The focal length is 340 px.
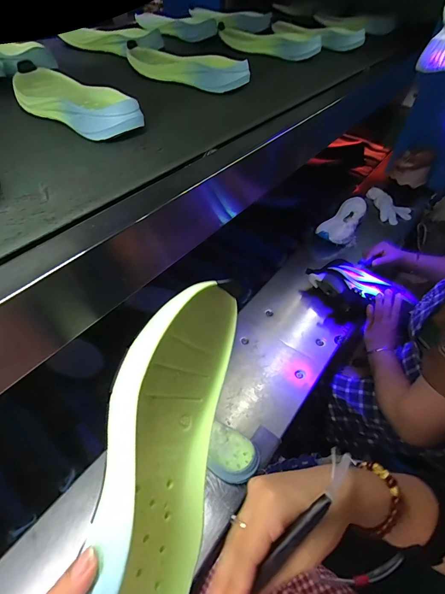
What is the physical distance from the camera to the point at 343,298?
811 mm

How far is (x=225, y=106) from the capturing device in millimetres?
681

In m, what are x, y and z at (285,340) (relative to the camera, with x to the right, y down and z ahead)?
(0.148, 0.103, 0.790)

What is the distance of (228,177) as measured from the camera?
98.6 cm

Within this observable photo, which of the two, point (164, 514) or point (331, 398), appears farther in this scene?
point (331, 398)

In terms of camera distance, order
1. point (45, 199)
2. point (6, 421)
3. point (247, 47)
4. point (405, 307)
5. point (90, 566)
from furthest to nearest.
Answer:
point (247, 47)
point (405, 307)
point (6, 421)
point (45, 199)
point (90, 566)

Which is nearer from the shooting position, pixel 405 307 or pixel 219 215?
pixel 405 307

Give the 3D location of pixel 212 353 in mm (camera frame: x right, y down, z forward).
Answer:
(-9, 53, 315)

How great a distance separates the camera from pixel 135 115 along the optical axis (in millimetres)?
487

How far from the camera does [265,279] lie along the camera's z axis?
97.0 cm

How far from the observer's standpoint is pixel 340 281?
832 mm

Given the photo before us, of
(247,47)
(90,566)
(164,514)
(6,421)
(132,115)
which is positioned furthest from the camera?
(247,47)

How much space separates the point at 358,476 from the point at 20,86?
0.731 metres

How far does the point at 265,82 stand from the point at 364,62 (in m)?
0.318

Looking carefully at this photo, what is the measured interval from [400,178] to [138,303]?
110.1 centimetres

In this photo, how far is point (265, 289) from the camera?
94.1 cm

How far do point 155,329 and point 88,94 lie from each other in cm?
48.3

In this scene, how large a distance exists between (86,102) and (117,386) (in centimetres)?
48.8

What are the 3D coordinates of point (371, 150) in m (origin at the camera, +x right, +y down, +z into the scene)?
(0.713, -0.703, 1.606)

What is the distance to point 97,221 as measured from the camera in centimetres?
34.6

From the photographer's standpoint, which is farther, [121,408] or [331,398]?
[331,398]

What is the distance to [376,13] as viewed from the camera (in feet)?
3.672

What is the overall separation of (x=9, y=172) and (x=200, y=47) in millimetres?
794
